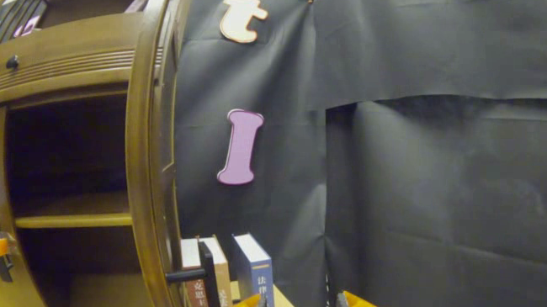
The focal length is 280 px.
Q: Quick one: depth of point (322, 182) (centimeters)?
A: 123.0 cm
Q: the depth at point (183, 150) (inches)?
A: 39.8 in
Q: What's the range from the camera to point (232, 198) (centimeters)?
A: 109.5 cm
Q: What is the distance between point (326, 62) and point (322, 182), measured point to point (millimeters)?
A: 617 mm
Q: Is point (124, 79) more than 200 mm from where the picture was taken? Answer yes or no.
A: yes
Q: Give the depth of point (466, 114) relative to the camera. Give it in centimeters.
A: 50.3 cm
